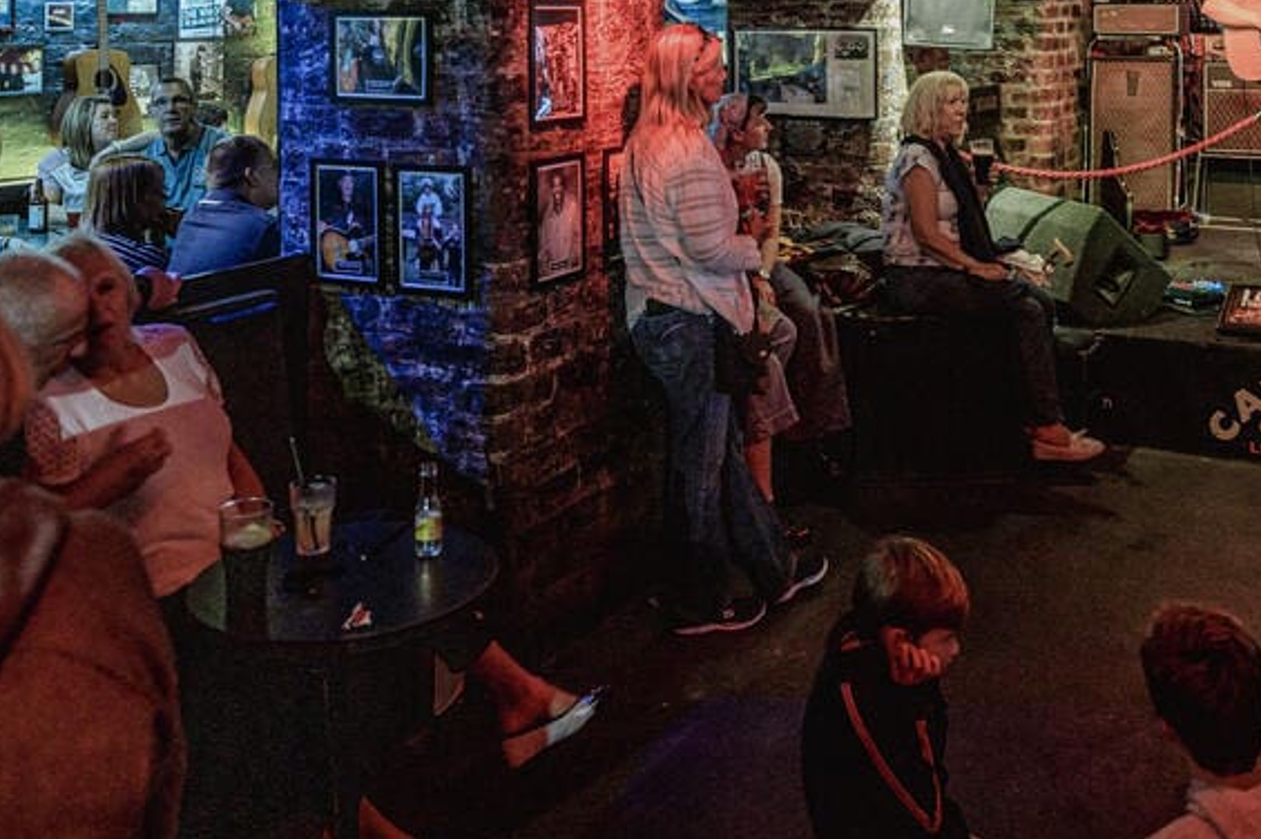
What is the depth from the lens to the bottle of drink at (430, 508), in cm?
343.4
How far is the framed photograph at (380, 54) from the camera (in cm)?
471.9
